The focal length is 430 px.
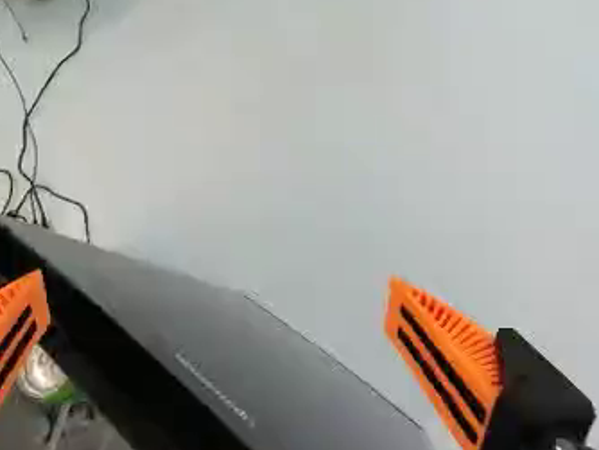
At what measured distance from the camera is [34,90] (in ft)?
4.361

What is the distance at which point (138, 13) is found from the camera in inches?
52.34

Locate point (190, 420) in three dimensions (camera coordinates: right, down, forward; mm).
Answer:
(-62, 111, 245)

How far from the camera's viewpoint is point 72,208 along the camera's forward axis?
3.919ft

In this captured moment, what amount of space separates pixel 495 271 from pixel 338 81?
585 millimetres

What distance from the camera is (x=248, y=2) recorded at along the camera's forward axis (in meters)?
1.263

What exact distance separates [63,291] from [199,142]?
37.50 inches

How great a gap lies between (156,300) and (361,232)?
701 mm

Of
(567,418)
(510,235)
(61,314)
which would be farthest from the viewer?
(510,235)

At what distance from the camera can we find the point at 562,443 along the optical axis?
124mm

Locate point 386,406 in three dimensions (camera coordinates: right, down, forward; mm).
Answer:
(155, 336, 871)

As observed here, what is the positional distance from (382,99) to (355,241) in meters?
0.372

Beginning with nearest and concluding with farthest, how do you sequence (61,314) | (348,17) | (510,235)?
(61,314) < (510,235) < (348,17)

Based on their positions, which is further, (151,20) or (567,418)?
(151,20)

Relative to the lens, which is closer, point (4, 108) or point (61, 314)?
point (61, 314)

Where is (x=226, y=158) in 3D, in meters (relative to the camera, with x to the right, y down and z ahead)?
(-0.198, -0.182, 1.151)

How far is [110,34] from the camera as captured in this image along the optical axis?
52.43 inches

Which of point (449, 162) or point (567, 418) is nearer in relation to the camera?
point (567, 418)

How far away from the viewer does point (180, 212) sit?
1.135m

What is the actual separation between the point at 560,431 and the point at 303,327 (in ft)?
2.973

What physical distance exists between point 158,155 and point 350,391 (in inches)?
32.04

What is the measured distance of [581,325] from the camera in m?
0.944

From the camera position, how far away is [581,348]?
935 mm
